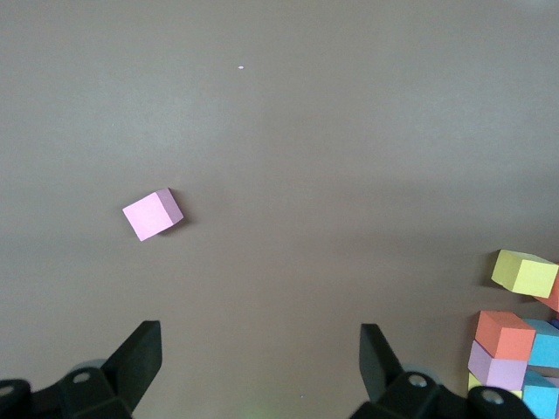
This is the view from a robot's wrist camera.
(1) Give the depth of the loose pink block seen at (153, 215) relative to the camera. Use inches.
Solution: Roughly 21 inches.
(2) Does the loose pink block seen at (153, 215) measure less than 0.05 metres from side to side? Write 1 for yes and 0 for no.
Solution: 0
